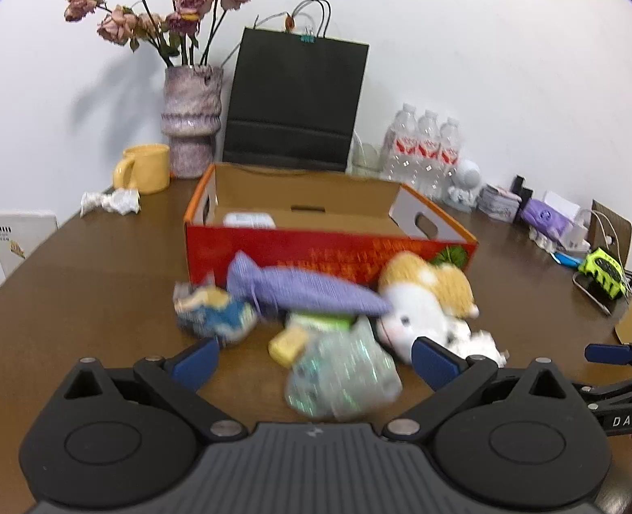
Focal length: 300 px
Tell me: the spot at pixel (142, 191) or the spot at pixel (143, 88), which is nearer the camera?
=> The spot at pixel (142, 191)
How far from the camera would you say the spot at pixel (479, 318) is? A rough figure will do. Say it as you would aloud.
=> Thirteen inches
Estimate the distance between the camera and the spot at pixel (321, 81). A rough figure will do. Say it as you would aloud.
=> Twenty-one inches
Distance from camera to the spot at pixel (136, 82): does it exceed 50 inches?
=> Nope
